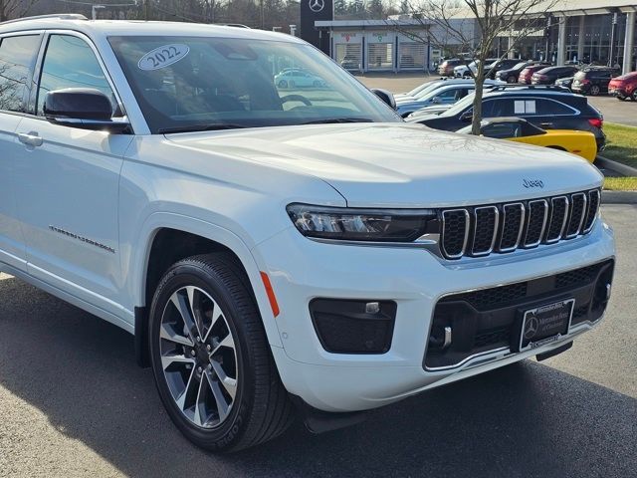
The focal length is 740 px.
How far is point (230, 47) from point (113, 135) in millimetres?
1044

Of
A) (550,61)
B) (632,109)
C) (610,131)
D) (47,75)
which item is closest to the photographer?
(47,75)

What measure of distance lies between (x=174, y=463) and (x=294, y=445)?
1.86ft

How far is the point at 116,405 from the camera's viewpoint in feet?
13.0

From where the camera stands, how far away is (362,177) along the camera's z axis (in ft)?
9.53

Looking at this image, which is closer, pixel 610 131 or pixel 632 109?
pixel 610 131

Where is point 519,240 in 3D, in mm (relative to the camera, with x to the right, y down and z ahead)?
(848, 6, 3146)

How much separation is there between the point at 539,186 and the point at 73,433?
251 cm

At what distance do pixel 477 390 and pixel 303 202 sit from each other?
189 cm

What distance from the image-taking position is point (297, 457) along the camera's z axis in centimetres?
344

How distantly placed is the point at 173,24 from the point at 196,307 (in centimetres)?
207

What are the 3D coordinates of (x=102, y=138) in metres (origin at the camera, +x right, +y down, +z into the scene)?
(-1.12, -0.52, 3.85)

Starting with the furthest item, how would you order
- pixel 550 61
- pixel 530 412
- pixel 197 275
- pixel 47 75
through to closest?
1. pixel 550 61
2. pixel 47 75
3. pixel 530 412
4. pixel 197 275

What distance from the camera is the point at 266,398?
305 centimetres

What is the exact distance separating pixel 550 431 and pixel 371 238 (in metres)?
1.60

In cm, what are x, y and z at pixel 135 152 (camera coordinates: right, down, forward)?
(-89, -42, 364)

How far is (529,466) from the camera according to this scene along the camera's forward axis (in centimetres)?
336

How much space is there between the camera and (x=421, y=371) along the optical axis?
285 cm

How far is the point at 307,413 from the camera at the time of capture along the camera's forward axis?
2986 mm

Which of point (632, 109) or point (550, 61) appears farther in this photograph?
point (550, 61)

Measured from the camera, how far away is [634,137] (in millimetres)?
19141

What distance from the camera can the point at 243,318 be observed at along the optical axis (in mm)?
3021

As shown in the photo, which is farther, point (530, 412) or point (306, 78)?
point (306, 78)
